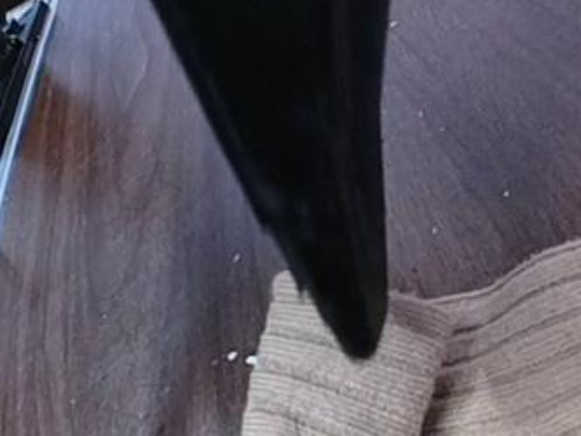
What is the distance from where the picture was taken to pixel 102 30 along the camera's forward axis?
32.0cm

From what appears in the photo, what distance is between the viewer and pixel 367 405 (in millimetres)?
89

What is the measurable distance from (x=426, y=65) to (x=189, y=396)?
0.105 metres

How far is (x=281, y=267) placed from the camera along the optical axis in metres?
0.143

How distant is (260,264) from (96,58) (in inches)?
7.95

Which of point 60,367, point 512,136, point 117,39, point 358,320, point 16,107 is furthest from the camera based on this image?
point 16,107

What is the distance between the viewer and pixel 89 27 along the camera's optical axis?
0.339 meters

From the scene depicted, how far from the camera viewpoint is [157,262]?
17.1 centimetres

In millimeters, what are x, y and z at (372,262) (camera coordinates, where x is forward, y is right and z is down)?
(69, 10, 5)

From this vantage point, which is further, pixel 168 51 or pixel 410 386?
pixel 168 51

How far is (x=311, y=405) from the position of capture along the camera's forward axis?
9.1cm

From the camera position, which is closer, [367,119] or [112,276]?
[367,119]

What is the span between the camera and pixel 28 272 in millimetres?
213

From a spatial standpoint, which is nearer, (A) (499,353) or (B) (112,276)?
(A) (499,353)

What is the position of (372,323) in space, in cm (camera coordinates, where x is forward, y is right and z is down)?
(7.3, 1.0, 1.3)

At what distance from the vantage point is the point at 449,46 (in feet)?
0.501

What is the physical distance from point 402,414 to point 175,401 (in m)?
0.069

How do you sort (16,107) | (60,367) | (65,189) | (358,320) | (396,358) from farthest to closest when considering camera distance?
(16,107) → (65,189) → (60,367) → (396,358) → (358,320)

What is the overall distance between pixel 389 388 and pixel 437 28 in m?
0.110

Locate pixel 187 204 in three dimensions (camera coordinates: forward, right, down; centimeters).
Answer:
(17.9, -3.1, -0.4)

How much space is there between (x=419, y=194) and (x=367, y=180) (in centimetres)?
6.8

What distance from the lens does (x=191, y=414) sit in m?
0.134

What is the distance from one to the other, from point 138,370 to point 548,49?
5.27 inches
